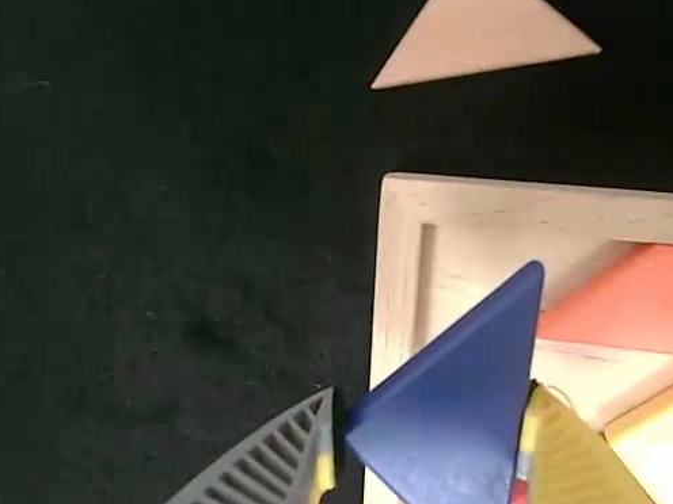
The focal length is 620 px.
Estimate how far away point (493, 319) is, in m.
0.111
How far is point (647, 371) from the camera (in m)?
0.152
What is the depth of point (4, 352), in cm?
19.1
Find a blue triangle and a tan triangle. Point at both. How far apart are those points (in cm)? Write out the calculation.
Blue triangle: at (433, 430), depth ≈ 11.9 cm
Tan triangle: at (460, 35), depth ≈ 12.9 cm
Gap across the image ≈ 8.1 cm
Depth gap = 12.9 - 11.9 = 1.0 cm
Straight-line distance = √(gap across the image² + depth gap²) = √(8.1² + 1.0²) = 8.2 cm
